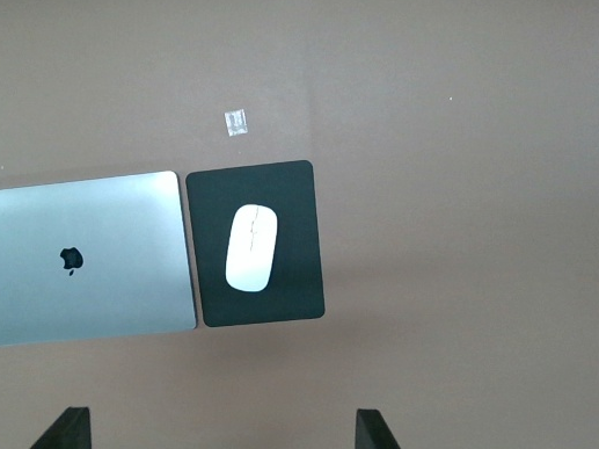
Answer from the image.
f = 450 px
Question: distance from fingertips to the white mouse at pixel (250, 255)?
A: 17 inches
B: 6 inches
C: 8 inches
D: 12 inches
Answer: A: 17 inches

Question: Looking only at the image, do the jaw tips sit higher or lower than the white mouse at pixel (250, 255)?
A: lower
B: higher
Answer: A: lower

